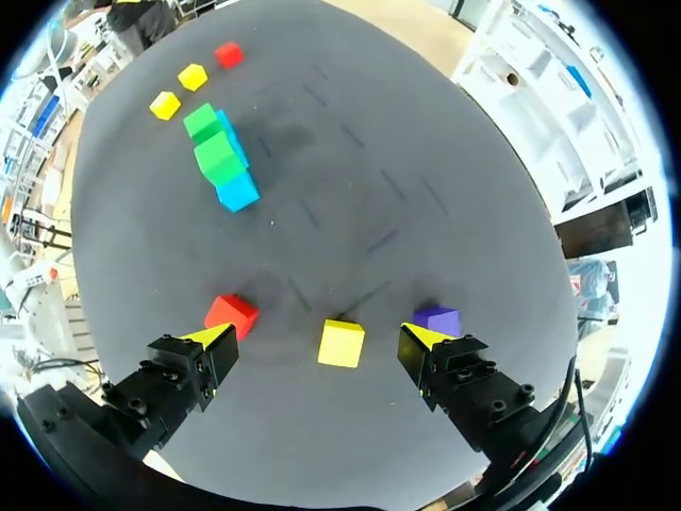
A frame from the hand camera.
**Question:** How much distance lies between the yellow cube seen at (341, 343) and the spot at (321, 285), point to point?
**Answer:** 55 mm

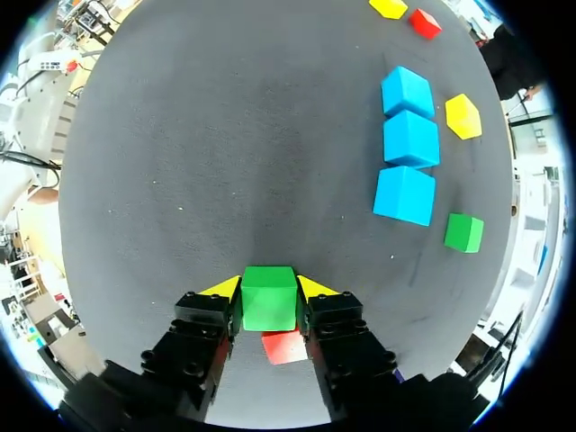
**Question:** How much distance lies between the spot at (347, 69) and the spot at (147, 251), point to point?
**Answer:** 206 mm

